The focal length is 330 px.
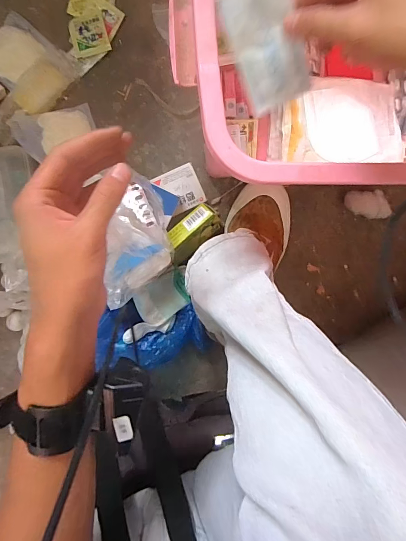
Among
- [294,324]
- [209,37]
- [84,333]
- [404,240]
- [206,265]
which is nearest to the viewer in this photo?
[84,333]

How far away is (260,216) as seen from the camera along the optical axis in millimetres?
527

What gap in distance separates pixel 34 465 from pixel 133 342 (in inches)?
11.66

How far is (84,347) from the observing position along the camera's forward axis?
0.813 ft

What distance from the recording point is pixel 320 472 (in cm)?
21.9

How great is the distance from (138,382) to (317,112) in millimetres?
455

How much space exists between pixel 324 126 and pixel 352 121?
4.8 centimetres

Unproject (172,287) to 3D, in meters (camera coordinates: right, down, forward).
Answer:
(-0.051, 0.023, 0.541)

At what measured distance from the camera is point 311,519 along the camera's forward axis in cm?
20.3

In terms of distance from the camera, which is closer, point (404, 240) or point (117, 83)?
point (117, 83)

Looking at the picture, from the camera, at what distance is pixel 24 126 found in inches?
17.83

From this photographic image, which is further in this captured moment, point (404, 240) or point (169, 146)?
point (404, 240)

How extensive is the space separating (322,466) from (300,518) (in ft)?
0.094

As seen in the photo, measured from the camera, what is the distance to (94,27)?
0.458m

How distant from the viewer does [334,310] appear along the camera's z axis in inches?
24.52

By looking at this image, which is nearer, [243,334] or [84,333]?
[84,333]

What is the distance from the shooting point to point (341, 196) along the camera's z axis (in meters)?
0.589

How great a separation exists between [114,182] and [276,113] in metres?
0.367

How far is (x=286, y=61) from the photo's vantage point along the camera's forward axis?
0.266m

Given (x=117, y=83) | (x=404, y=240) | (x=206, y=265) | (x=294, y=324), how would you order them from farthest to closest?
1. (x=404, y=240)
2. (x=117, y=83)
3. (x=206, y=265)
4. (x=294, y=324)

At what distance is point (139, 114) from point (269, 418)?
466 millimetres

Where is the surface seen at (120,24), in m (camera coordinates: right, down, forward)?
(-0.133, -0.400, 0.469)

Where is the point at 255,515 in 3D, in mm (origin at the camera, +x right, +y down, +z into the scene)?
(32, 154, 245)
